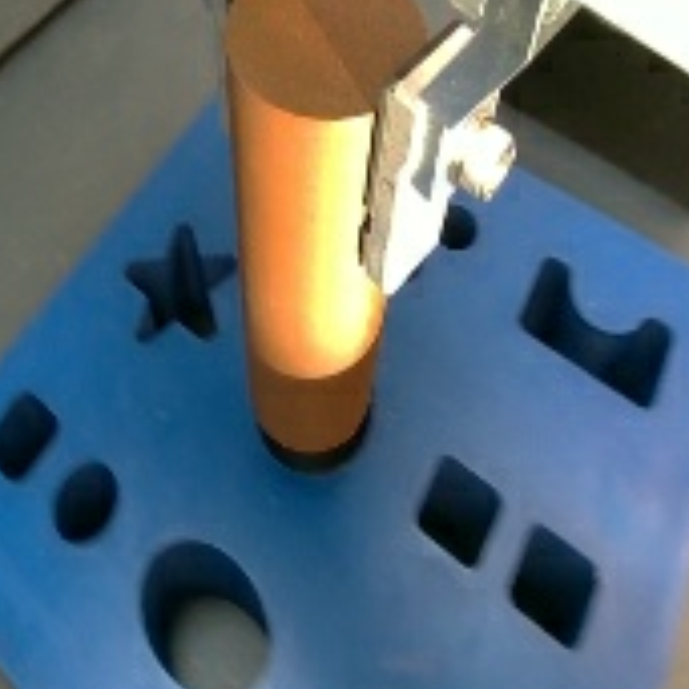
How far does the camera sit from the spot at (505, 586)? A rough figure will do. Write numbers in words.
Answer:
twenty-one centimetres
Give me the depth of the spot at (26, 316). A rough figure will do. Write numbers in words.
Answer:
thirty centimetres
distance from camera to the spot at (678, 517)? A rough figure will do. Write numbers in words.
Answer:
twenty-two centimetres
